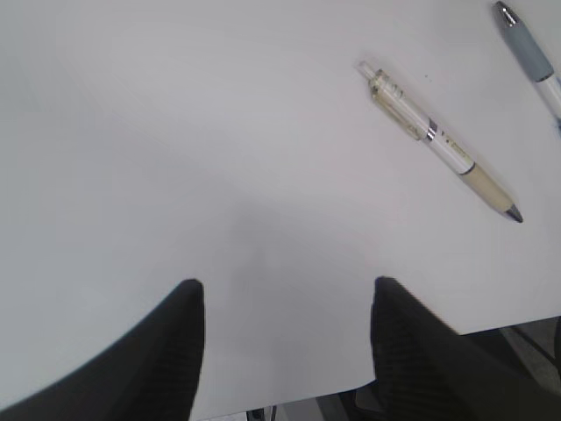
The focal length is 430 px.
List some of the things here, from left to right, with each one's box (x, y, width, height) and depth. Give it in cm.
- beige and white pen: [358, 61, 165, 162]; 25.9 cm
- gray and white pen: [494, 1, 67, 132]; 27.1 cm

